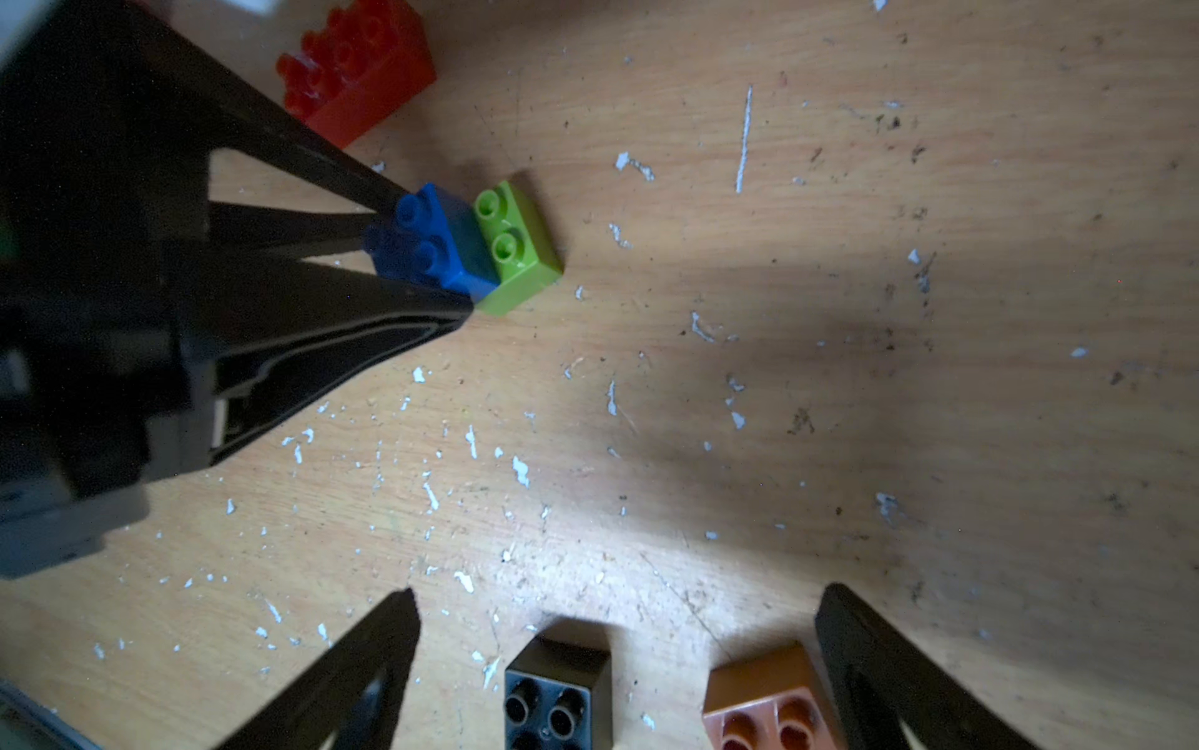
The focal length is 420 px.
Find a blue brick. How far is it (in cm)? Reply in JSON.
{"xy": [431, 248], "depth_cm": 13.3}
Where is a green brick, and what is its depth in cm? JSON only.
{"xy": [522, 254], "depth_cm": 14.3}
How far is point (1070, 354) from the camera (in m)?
0.109
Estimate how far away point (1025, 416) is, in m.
0.112
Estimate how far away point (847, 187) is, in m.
0.128
